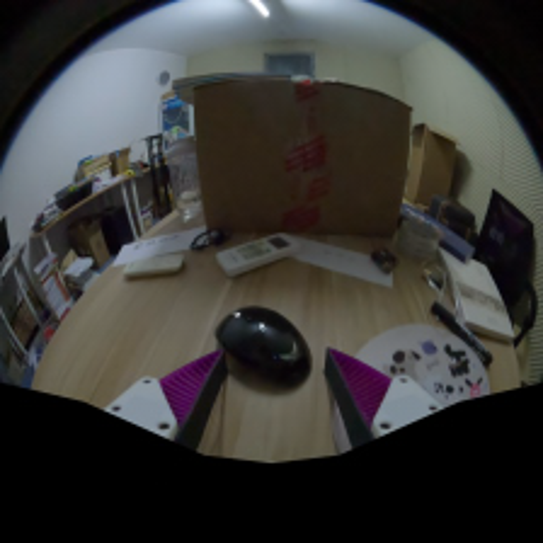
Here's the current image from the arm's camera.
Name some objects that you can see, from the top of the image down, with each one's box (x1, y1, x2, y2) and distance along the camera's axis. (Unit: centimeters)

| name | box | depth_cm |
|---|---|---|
| cardboard box | [194, 78, 412, 235] | 33.1 |
| clear plastic container | [165, 138, 201, 223] | 41.5 |
| cardboard box | [109, 148, 131, 177] | 166.9 |
| clear plastic container | [398, 218, 441, 262] | 33.6 |
| white paper sheet | [114, 228, 206, 267] | 40.1 |
| white remote control | [216, 235, 298, 276] | 31.9 |
| white paper sheet | [291, 235, 393, 288] | 33.5 |

